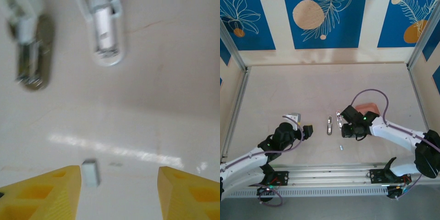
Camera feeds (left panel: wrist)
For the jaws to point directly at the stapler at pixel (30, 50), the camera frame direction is up.
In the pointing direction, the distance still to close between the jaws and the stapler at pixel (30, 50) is 3 in.
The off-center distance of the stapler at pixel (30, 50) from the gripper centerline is 3 in to the left.
